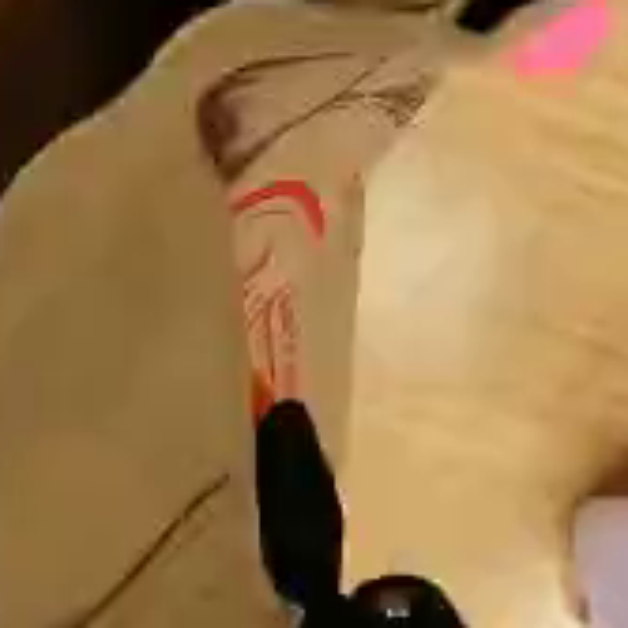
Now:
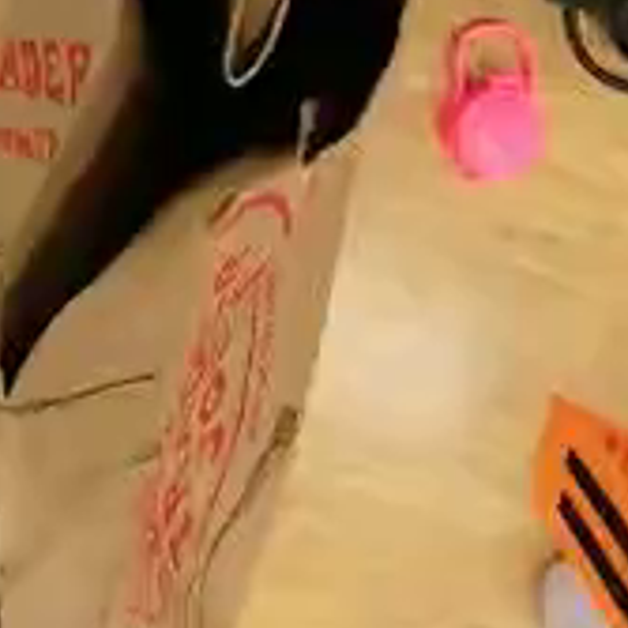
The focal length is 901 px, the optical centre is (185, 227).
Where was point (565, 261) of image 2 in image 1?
[623, 169]
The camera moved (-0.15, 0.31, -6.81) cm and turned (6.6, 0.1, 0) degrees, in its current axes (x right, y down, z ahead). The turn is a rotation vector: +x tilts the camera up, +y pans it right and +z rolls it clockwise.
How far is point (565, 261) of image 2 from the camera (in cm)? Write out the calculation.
Same point in image 1: (623, 169)
Lens distortion: small
With the camera's turn undone = (623, 169) rotated by (-6.6, -0.1, 0) degrees = (621, 273)
Shift in x = 621 − 565 = 56 px
Pixels from centre = 621 − 185 = 436 px
Depth = (focal length × move right − pixels from centre × move ahead) / shift = (901 × (-0.15) − 436 × (-6.81)) / 56 = (-135.15 − (-2969.16)) / 56 = 2834.01 / 56 = 50.6 cm
